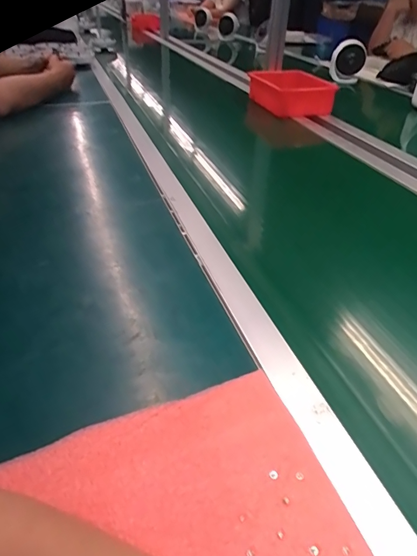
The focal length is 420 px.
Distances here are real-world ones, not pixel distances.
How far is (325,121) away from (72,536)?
42.10 inches

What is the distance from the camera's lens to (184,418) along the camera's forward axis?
13.58 inches

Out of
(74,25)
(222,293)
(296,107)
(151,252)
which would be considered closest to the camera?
(222,293)

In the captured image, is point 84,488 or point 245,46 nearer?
point 84,488

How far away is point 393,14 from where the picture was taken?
1.766m

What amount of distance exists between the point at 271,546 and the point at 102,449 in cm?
14.1

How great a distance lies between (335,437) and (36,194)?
66.5 cm

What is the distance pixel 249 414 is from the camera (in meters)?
0.348

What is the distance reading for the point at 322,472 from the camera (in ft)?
0.998

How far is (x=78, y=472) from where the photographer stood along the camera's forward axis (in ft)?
1.015

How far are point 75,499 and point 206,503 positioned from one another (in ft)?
0.302

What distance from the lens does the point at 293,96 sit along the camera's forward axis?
1.068 meters

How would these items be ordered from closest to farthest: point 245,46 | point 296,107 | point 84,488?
point 84,488, point 296,107, point 245,46

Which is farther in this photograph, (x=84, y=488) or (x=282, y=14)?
(x=282, y=14)

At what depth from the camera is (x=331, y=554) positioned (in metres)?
0.261

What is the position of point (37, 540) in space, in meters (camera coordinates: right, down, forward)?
(-0.092, 0.142, 0.224)

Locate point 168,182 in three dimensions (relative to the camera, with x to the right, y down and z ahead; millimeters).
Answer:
(-69, -166, 726)

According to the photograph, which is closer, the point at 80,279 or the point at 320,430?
the point at 320,430

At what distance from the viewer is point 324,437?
350 mm

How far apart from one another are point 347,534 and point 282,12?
126.0 centimetres

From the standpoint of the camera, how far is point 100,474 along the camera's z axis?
30.7 centimetres

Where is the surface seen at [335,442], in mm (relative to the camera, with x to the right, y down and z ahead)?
(107, 138, 350)
